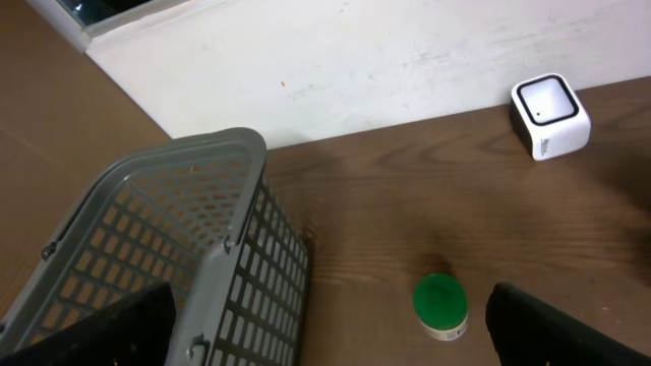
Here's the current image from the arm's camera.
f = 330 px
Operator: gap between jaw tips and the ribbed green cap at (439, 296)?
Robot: Estimated at 365 millimeters.
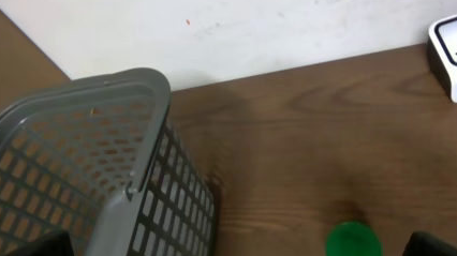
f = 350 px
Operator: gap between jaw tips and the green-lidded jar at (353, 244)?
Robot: Estimated at 365 millimeters.
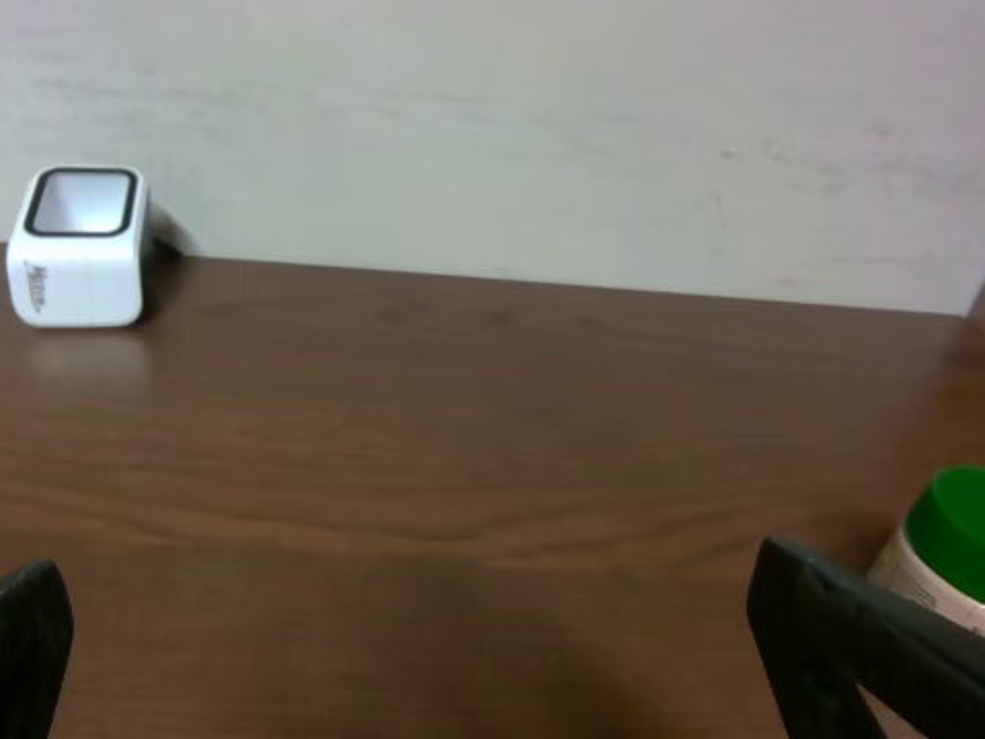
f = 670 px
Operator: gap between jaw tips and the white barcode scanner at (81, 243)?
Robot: Estimated at 440 millimeters.
